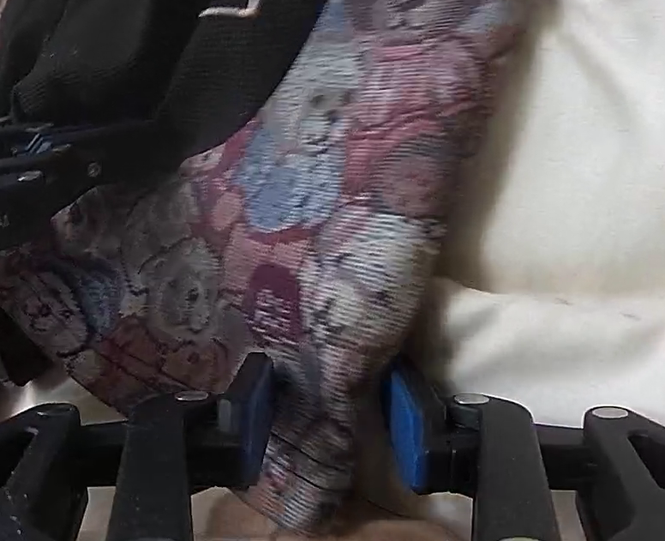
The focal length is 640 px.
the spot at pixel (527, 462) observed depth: 7.6 centimetres
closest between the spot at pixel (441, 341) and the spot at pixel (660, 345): the spot at pixel (660, 345)
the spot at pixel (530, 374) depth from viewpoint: 13.1 centimetres
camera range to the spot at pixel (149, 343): 19.8 centimetres
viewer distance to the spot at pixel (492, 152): 14.5 centimetres
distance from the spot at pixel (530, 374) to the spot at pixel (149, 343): 12.1 centimetres
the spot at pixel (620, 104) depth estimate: 12.8 centimetres
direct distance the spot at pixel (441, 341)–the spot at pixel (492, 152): 4.6 centimetres
